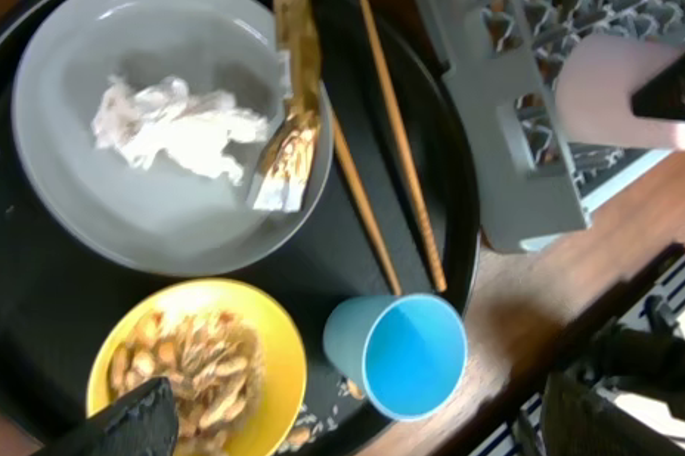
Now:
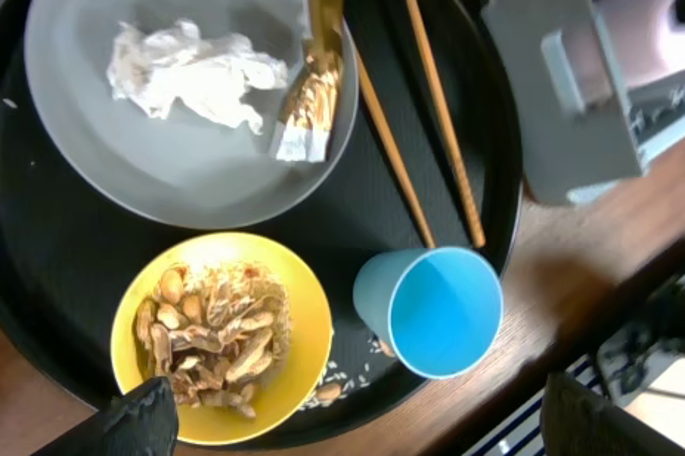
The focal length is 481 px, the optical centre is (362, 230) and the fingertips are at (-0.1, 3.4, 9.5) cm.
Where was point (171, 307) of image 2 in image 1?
[146, 354]
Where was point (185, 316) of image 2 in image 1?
[159, 363]
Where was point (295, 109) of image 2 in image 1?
[274, 163]
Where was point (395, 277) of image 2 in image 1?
[368, 324]
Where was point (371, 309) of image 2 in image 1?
[342, 353]
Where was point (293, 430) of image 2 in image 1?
out of view
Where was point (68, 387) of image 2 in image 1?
[34, 434]
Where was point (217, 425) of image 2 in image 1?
out of view
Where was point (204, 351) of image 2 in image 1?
[179, 399]
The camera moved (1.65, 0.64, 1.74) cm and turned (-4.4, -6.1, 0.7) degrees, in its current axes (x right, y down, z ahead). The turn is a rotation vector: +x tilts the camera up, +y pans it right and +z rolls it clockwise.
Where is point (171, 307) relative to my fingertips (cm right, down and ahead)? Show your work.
Match in image 1: (146, 354)
Lens distortion: small
Corrected for the turn = (146, 354) rotated by (4.4, 6.1, -0.7) degrees = (209, 313)
Parallax in x = 209 - 171 = 38 px
Pixels from centre = 209 - 362 = -153 px
Depth = (focal length * move right - pixels from centre * move ahead) / parallax = (481 * 1.65 - (-153) * 1.74) / 38 = (793.65 - (-266.22)) / 38 = 1059.87 / 38 = 27.9 cm
Right of the camera = (x - centre x) * depth / focal length = (171 - 362) * 27.9 / 481 = -11.1 cm
Down from the camera = (y - centre y) * depth / focal length = (307 - 230) * 27.9 / 481 = 4.5 cm
From the fingertips = (right, down, depth) - fingertips = (-11.1, 4.5, 27.9) - (-0.1, 3.4, 9.5) = (-11.0, 1.1, 18.4) cm
Is that point where the fingertips would close? no
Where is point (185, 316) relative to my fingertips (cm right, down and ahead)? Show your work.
Match in image 1: (159, 363)
Lens distortion: small
Corrected for the turn = (159, 363) rotated by (4.4, 6.1, -0.7) degrees = (221, 322)
Parallax in x = 221 - 185 = 36 px
Pixels from centre = 221 - 362 = -141 px
Depth = (focal length * move right - pixels from centre * move ahead) / parallax = (481 * 1.65 - (-141) * 1.74) / 36 = (793.65 - (-245.34)) / 36 = 1038.99 / 36 = 28.9 cm
Right of the camera = (x - centre x) * depth / focal length = (185 - 362) * 28.9 / 481 = -10.6 cm
Down from the camera = (y - centre y) * depth / focal length = (316 - 230) * 28.9 / 481 = 5.2 cm
From the fingertips = (right, down, depth) - fingertips = (-10.6, 5.2, 28.9) - (-0.1, 3.4, 9.5) = (-10.5, 1.8, 19.4) cm
Is that point where the fingertips would close? no
